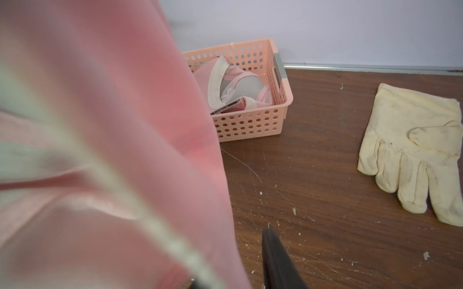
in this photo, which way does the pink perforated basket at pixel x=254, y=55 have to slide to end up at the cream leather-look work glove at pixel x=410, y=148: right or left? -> right
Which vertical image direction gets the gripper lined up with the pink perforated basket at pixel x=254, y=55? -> up
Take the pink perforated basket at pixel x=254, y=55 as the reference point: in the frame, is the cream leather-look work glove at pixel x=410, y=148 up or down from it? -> down
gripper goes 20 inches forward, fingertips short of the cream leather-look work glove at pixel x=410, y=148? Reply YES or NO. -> NO
